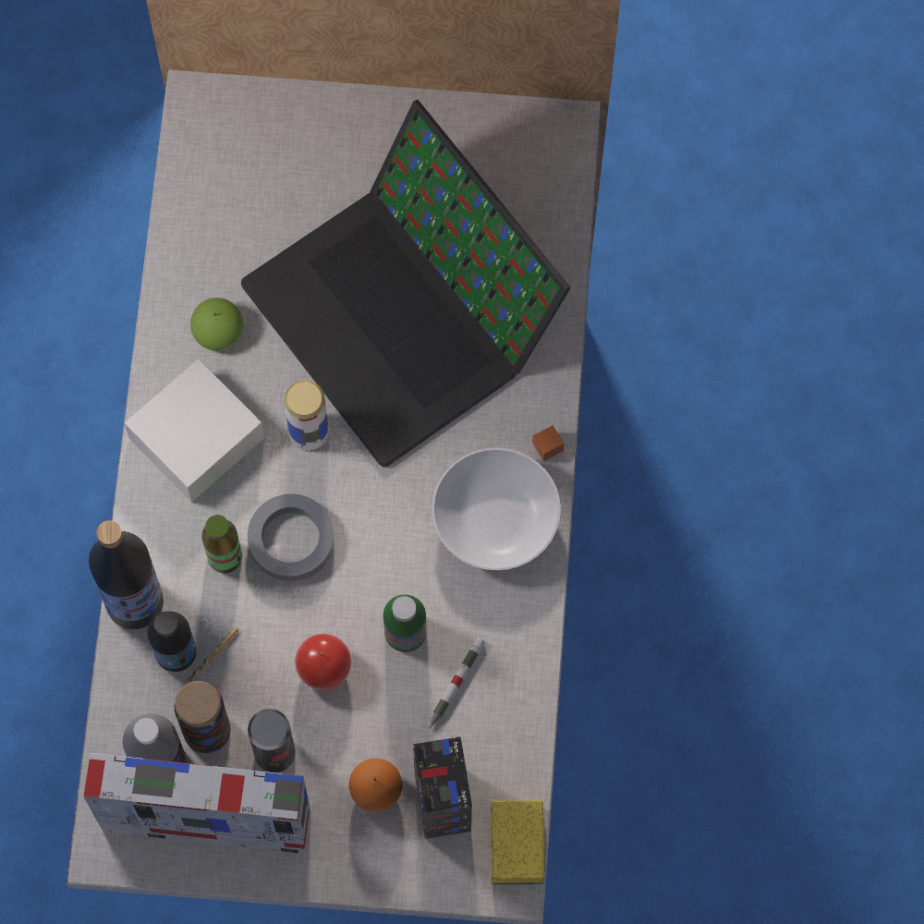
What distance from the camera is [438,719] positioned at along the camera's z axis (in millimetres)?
3773

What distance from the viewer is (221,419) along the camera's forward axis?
384.6 centimetres

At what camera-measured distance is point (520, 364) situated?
153.67 inches

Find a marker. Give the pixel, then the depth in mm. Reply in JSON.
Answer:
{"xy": [457, 680], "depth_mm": 3783}

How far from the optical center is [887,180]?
4.961m

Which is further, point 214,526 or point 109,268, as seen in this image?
point 109,268

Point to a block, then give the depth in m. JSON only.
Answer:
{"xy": [548, 443], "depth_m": 3.870}

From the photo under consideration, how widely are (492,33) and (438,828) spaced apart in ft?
3.469

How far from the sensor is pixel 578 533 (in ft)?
15.605

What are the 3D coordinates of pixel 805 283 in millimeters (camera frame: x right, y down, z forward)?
(575, -300, 4900)

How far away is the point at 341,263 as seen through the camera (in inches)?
156.36

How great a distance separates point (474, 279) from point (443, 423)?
19.7 centimetres

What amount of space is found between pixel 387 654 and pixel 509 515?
0.814 ft

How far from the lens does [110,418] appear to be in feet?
15.810

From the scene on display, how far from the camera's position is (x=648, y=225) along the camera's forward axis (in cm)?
493.3

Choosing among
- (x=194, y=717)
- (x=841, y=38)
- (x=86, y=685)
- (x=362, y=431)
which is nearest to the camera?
(x=194, y=717)

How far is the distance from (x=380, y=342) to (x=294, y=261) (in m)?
0.167

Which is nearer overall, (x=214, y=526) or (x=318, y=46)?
(x=214, y=526)

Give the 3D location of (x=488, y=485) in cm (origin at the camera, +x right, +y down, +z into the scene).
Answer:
(3.5, 3.1, 387.8)
